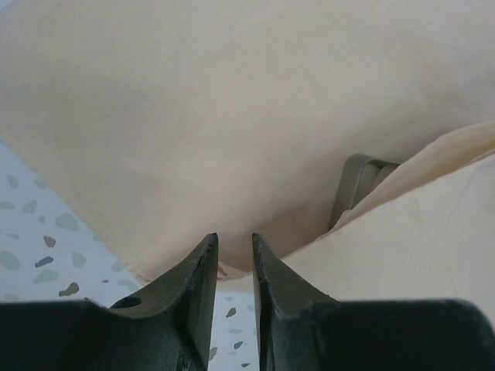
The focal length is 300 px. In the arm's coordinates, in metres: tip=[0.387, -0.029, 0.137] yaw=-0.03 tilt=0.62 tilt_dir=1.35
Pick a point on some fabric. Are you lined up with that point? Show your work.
Fabric: at (179, 120)
Spot straight below the gripper: (222, 184)
Gap right in the image: about -0.035 m
Gap up in the image: about 0.054 m
Image right, in the arm's axes = (cos(yaw), sin(yaw)) = (cos(-0.03), sin(-0.03)) = (1.000, -0.030)
Image up, in the arm's axes = (-sin(yaw), cos(yaw)) = (0.030, 1.000)
Move = gap right * image right + gap up * image up = -0.035 * (1.000, -0.030) + 0.054 * (0.030, 1.000) = (-0.033, 0.055) m
Goal = tip + move = (0.387, -0.029) + (-0.033, 0.055) = (0.354, 0.026) m
Length of the move = sqrt((-0.033)^2 + 0.055^2) = 0.064 m
Lined up (within 0.02 m)? 0.064 >= 0.02, so no
